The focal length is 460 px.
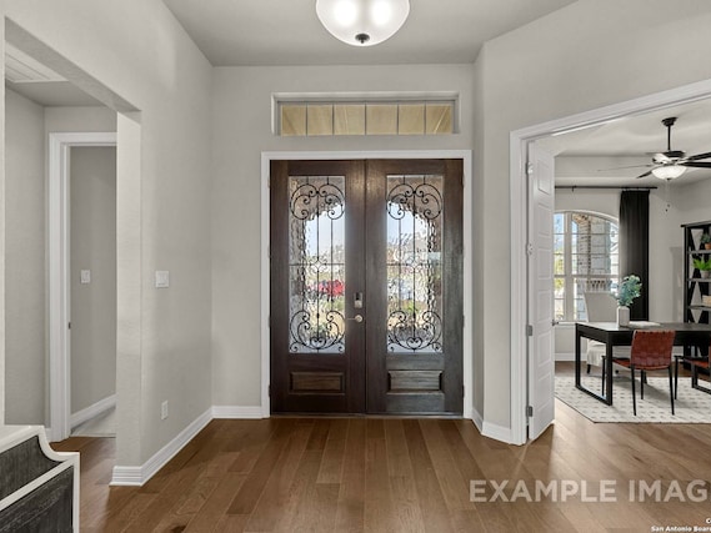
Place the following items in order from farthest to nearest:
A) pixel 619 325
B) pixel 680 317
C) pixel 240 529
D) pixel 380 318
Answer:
1. pixel 680 317
2. pixel 619 325
3. pixel 380 318
4. pixel 240 529

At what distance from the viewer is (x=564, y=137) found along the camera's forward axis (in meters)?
3.63

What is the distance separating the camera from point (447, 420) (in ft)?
13.3

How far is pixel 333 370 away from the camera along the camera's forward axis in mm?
4150

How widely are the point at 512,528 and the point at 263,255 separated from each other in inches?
111

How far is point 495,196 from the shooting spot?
3.66 meters

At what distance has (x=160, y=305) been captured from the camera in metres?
3.14

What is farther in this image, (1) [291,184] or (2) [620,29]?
(1) [291,184]

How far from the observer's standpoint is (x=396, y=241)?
413 cm

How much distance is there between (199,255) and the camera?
3839 millimetres

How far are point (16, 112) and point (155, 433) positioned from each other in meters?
2.57

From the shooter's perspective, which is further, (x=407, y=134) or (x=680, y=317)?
(x=680, y=317)

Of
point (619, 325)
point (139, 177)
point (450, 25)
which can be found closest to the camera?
point (139, 177)

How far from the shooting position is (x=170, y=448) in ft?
10.7

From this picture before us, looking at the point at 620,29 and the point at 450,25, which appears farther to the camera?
the point at 450,25

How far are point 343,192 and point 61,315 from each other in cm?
249

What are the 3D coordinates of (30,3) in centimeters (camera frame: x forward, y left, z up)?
(195, 137, 111)

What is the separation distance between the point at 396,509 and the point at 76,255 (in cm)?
337

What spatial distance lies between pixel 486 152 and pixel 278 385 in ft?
8.83

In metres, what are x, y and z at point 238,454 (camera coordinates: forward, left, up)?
(3.34, 0.85, -1.36)

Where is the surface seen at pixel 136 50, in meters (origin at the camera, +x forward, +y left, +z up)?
(2.83, 1.34, 1.32)

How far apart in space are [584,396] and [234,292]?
3.77m

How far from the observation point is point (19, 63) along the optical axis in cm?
291
